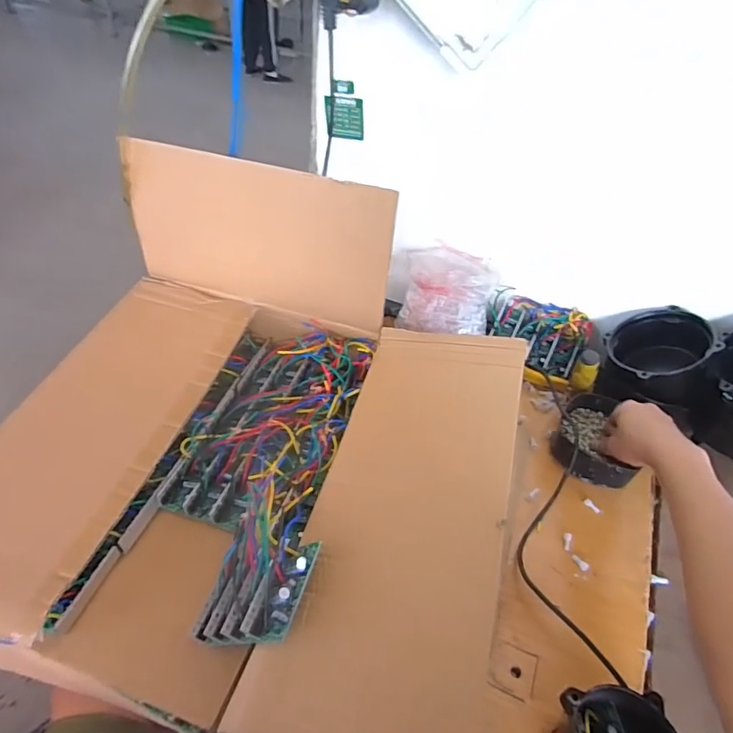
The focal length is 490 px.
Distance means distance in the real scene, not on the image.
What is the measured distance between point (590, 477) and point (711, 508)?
210 millimetres

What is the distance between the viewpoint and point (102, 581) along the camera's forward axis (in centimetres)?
45.4

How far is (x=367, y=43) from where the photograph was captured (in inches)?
27.25

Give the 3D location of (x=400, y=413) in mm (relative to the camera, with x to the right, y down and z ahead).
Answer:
(36, 53, 521)

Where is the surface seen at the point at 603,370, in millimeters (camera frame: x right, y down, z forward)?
(339, 8, 696)

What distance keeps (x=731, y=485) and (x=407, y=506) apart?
52.3 centimetres

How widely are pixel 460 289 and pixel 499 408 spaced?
0.30m

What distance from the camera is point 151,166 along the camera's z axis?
24.03 inches

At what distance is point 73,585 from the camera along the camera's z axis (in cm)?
42.3

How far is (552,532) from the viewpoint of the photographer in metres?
0.58

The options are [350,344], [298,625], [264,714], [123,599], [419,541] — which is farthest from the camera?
[350,344]

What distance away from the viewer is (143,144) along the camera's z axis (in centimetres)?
59.7

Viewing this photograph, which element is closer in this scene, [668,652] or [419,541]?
[419,541]

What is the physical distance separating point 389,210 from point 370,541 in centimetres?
34.6

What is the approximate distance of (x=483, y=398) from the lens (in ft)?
1.69

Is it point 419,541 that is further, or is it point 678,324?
point 678,324

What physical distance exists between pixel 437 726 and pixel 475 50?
2.137 ft

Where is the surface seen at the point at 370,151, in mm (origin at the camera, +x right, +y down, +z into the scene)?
(7, -321, 771)

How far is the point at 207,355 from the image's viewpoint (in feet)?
1.96

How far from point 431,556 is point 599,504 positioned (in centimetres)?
33.2

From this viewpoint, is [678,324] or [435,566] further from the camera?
[678,324]

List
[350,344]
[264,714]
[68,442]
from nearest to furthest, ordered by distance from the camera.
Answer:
[264,714], [68,442], [350,344]

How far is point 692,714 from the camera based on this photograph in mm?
433
